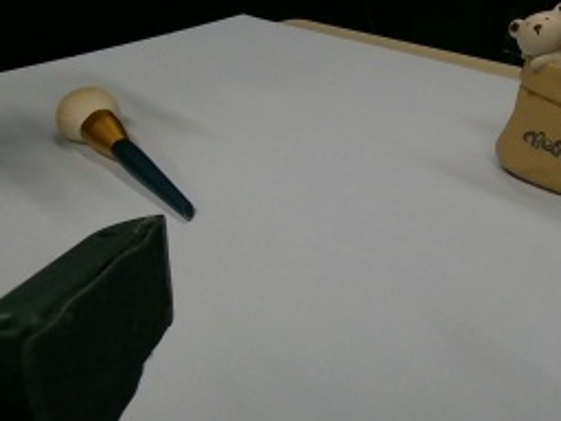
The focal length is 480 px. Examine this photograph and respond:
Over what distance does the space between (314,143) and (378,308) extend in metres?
0.171

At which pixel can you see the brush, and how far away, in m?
[126, 150], 0.339 m

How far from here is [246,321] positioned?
8.82 inches

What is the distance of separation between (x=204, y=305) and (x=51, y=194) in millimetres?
163

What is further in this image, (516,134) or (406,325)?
(516,134)

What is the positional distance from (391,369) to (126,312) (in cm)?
14.3

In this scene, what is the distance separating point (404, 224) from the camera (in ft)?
0.872

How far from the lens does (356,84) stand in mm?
452

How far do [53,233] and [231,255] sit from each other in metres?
0.111

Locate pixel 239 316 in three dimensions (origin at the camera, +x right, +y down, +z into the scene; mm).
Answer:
(-17, 49, 226)

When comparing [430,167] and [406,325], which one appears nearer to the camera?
[406,325]

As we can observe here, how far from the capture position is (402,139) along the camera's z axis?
352 millimetres

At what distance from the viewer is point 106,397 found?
72 mm

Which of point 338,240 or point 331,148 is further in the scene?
point 331,148

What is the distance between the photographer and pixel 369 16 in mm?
1511

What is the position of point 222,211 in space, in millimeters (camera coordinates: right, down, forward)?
(-34, 0, 298)

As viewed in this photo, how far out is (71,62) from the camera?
0.578 metres

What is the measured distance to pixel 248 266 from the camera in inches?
9.99
